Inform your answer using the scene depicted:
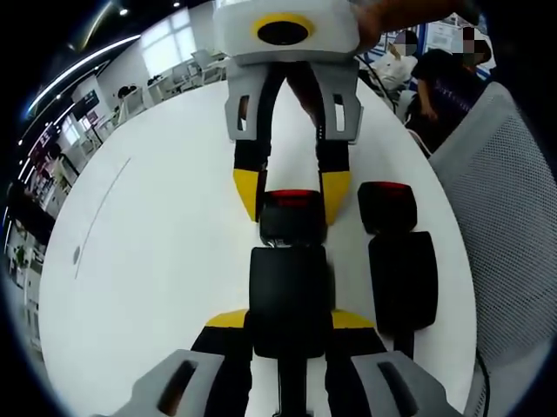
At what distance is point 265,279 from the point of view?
0.110m

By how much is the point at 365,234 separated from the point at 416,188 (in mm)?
102

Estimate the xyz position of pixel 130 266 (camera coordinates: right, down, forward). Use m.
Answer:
(-0.183, 0.052, 0.154)

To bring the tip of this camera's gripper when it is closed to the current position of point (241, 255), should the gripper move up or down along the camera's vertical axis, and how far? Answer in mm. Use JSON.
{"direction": "up", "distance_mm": 29}

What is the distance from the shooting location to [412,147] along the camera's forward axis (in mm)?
221

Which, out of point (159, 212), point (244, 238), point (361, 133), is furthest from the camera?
point (361, 133)

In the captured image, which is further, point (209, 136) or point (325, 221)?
point (209, 136)

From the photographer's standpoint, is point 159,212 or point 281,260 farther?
point 159,212

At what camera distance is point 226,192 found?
7.63 inches

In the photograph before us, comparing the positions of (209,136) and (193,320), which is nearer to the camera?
(193,320)

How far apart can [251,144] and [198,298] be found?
0.449ft

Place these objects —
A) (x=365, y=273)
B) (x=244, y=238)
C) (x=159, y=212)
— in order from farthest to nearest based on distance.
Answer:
1. (x=159, y=212)
2. (x=244, y=238)
3. (x=365, y=273)

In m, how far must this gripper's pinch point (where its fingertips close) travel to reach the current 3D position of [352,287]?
0.053

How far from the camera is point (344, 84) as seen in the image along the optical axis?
3.83 inches

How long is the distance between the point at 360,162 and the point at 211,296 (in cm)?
21.6

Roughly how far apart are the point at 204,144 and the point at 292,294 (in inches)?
10.14

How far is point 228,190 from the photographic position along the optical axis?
195 mm

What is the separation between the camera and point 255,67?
0.101m

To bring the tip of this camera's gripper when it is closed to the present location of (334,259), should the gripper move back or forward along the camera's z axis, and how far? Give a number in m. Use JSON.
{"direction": "forward", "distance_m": 0.033}

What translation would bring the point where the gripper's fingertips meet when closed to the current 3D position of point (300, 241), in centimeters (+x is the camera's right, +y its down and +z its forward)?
(0.8, -4.3, 3.0)

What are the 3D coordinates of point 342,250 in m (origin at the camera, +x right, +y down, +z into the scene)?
(0.048, 0.025, 0.151)

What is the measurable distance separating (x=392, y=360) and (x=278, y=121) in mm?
312

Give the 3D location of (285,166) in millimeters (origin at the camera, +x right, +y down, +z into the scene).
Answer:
(-2, -64, 207)

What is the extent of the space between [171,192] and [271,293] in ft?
0.622

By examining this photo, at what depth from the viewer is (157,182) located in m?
0.219

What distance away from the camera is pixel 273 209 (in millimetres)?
152

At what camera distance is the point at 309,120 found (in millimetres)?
262
